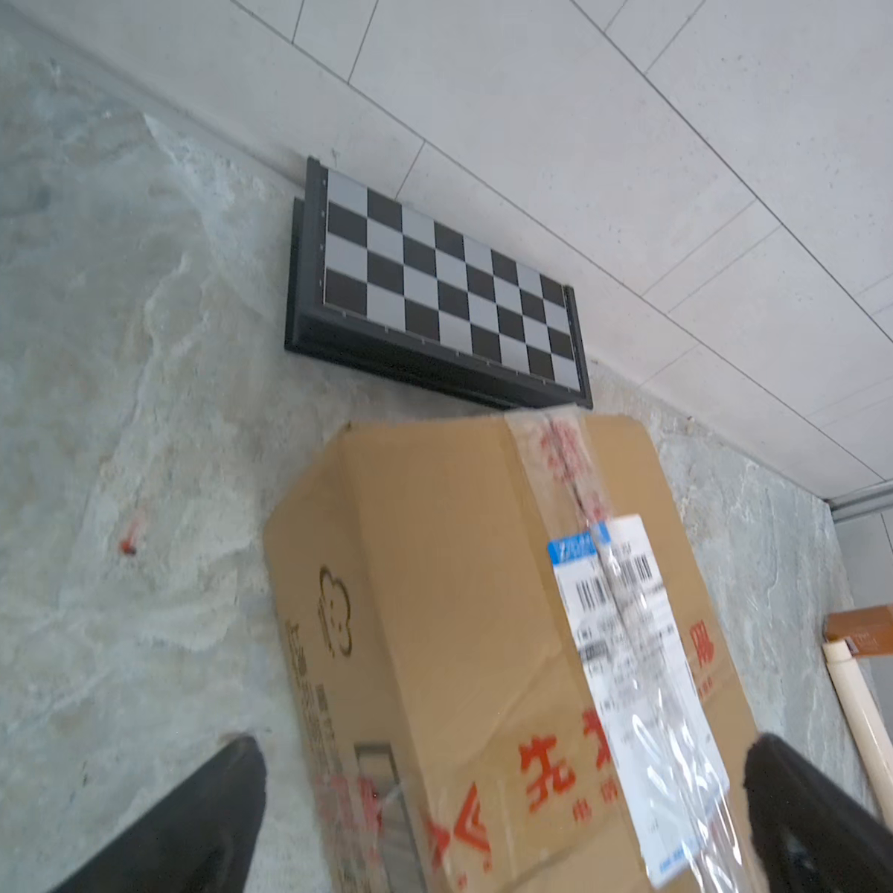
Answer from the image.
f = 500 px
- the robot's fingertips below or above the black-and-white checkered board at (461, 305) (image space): below
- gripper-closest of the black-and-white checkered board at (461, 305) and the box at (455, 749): the box
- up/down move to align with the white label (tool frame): 131mm down
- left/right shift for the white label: 70mm to the right
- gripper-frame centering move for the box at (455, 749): 15mm to the left, 69mm down
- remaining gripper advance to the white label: 64mm
